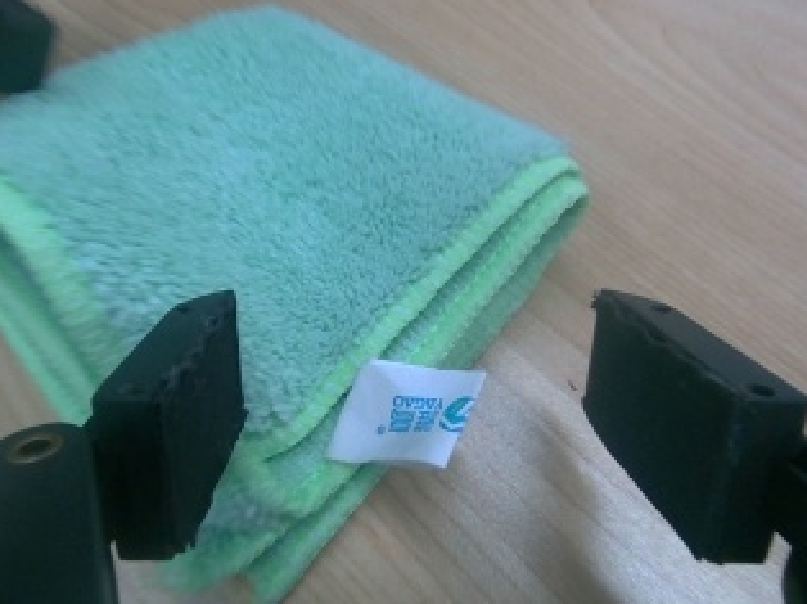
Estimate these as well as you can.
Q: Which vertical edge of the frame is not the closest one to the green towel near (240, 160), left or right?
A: right
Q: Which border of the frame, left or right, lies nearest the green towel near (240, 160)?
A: left
